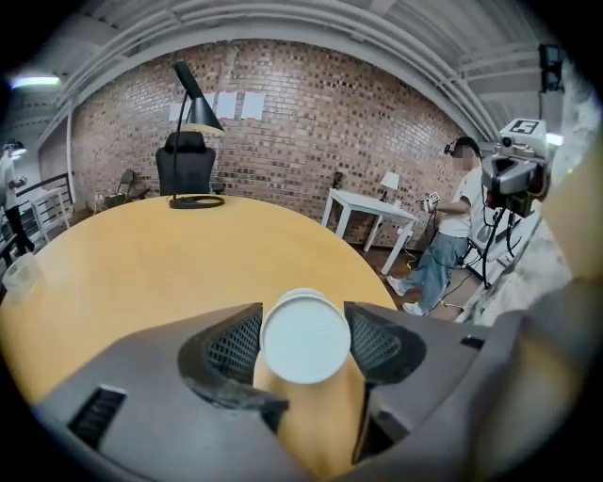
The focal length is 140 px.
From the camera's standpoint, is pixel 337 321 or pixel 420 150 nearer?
pixel 337 321

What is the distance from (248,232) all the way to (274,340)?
0.317 meters

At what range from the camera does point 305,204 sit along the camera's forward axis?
163.9 centimetres

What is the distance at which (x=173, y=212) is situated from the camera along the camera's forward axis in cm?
37.6

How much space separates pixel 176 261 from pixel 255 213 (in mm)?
313

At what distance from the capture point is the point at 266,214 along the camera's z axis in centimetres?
48.9

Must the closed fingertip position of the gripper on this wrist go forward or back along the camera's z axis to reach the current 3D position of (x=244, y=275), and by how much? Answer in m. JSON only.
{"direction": "forward", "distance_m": 0.112}

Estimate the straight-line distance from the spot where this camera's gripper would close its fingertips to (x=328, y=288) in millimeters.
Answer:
129

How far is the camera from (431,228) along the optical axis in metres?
2.013

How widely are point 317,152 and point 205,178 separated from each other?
1.118m

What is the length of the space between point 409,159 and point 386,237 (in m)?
1.162

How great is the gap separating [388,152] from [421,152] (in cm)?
57.8

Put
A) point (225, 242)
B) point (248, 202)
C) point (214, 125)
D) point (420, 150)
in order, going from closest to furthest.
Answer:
point (225, 242), point (214, 125), point (248, 202), point (420, 150)

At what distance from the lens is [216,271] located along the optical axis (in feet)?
0.702

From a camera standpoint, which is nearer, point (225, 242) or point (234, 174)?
point (225, 242)

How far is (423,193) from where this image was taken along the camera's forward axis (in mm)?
1687

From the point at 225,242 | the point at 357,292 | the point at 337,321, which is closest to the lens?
the point at 337,321

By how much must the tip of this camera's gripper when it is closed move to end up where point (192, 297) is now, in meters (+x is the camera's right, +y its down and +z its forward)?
(-0.159, 0.029, 0.050)

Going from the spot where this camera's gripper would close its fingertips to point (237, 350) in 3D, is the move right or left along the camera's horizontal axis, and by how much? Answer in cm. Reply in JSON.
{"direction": "left", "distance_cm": 4.4}

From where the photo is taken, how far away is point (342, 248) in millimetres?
367

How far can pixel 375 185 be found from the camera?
1591mm

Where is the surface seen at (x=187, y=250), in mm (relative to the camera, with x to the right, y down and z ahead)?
(-229, 27, 239)

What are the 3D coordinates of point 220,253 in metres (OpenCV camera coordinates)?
(-0.160, 0.032, 0.256)

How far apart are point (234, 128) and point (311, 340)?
1.735 meters

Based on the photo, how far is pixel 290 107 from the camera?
1116 millimetres

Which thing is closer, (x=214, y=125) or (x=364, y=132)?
(x=214, y=125)

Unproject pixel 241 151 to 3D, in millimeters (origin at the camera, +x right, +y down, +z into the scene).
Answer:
(-622, -901, 1277)
